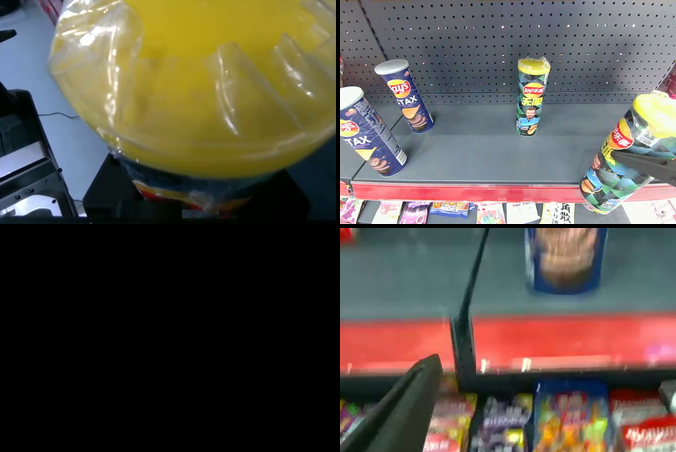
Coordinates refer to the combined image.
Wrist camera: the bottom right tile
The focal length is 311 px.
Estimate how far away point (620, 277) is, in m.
0.270
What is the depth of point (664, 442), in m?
0.571
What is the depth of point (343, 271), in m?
0.305
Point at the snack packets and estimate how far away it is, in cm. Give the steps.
Location: (567, 441)
Edge pixels: (533, 431), (614, 431)
Apparent span = 614 - 533 = 81 px
Real span ≈ 15.7 cm
Depth = focal length * real span / apparent span = 311 * 15.7 / 81 = 60.3 cm
